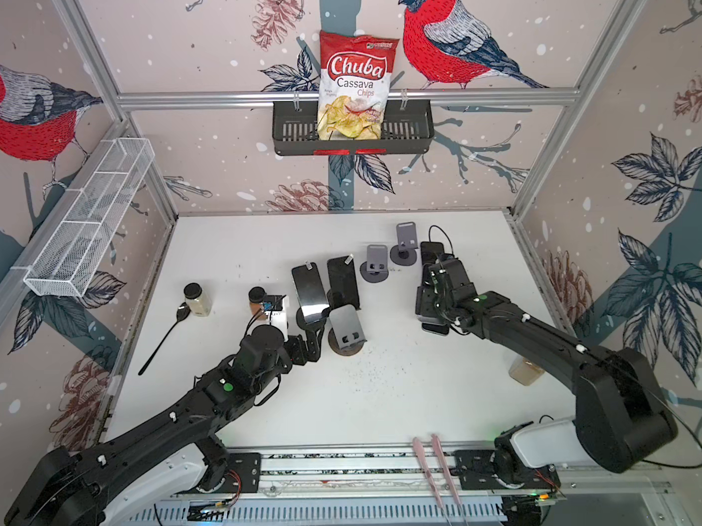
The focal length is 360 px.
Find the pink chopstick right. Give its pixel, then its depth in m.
(436, 444), 0.795 m
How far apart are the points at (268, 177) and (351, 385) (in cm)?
68.4
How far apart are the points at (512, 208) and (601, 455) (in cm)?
95.3
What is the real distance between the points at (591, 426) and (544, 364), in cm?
9.1
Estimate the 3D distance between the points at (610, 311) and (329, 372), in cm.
69.1
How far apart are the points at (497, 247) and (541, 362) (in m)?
0.68
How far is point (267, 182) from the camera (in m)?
1.20
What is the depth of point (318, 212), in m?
1.28
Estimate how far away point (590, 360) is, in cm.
46.9
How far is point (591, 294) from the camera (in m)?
0.93
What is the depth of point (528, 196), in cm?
121.9
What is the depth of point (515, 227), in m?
1.23
